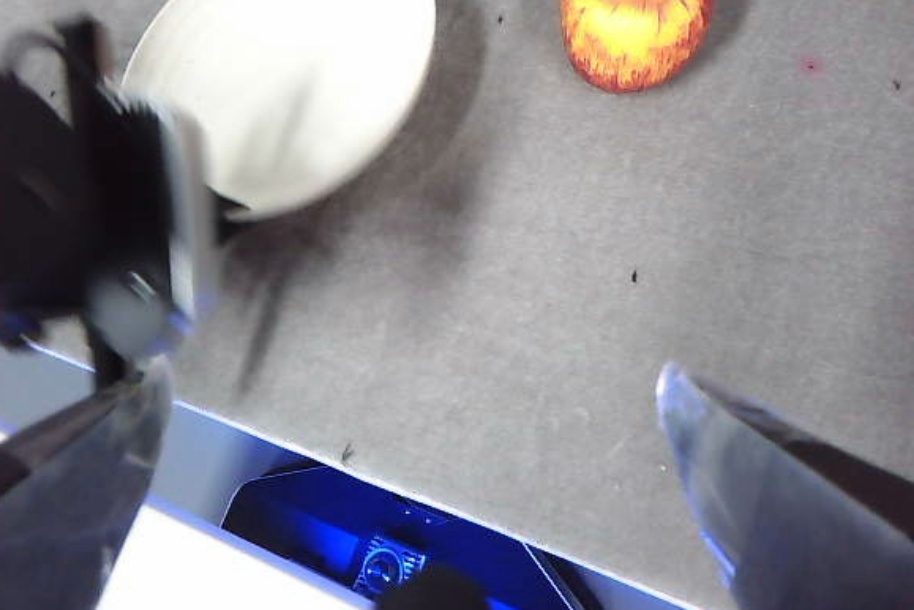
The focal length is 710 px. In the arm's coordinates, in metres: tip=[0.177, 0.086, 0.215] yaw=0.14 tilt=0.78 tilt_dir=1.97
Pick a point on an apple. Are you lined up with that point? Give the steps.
Apple: at (638, 2)
Going straight down, the gripper lands at: (530, 470)
Error right in the picture ~ 0.062 m
Error up in the picture ~ 0.187 m
Picture right, in the arm's axes = (cos(yaw), sin(yaw)) = (cos(0.14), sin(0.14)) = (0.990, 0.140)
Picture up, in the arm's axes = (-sin(yaw), cos(yaw)) = (-0.140, 0.990)
Move = error right * picture right + error up * picture up = 0.062 * (0.990, 0.140) + 0.187 * (-0.140, 0.990) = (0.035, 0.194) m
New position = tip + move = (0.177, 0.086) + (0.035, 0.194) = (0.212, 0.280) m
Distance to move = sqrt(0.035**2 + 0.194**2) = 0.197 m
Lined up (within 0.02 m)? 0.197 >= 0.02, so no
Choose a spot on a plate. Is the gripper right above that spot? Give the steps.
Plate: at (300, 49)
Going straight down, the gripper lands at: (530, 470)
Error right in the picture ~ -0.126 m
Error up in the picture ~ 0.242 m
Picture right, in the arm's axes = (cos(yaw), sin(yaw)) = (cos(0.14), sin(0.14)) = (0.990, 0.140)
Picture up, in the arm's axes = (-sin(yaw), cos(yaw)) = (-0.140, 0.990)
Move = error right * picture right + error up * picture up = -0.126 * (0.990, 0.140) + 0.242 * (-0.140, 0.990) = (-0.159, 0.222) m
New position = tip + move = (0.177, 0.086) + (-0.159, 0.222) = (0.018, 0.308) m
Distance to move = sqrt((-0.159)**2 + 0.222**2) = 0.273 m
Lined up (within 0.02 m)? 0.273 >= 0.02, so no
